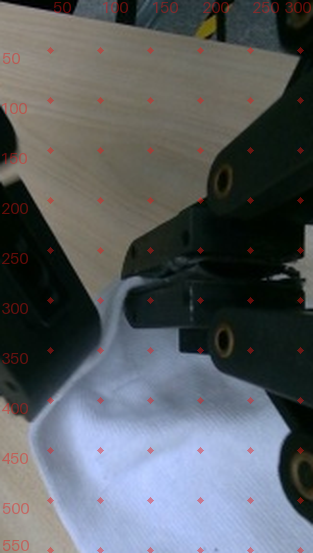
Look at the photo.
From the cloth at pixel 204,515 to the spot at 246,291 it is 7.0 cm.
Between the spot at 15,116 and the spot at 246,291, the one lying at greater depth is the spot at 15,116.
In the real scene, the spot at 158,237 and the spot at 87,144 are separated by 12.3 cm, point to point.
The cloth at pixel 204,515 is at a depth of 10.9 cm.
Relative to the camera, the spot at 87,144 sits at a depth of 19.6 cm.
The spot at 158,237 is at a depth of 8.9 cm.
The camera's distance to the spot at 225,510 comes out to 10.2 cm.
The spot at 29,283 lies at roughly 7.1 cm from the camera.
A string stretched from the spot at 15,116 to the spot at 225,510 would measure 21.0 cm.
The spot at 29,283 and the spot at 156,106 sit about 14.2 cm from each other.
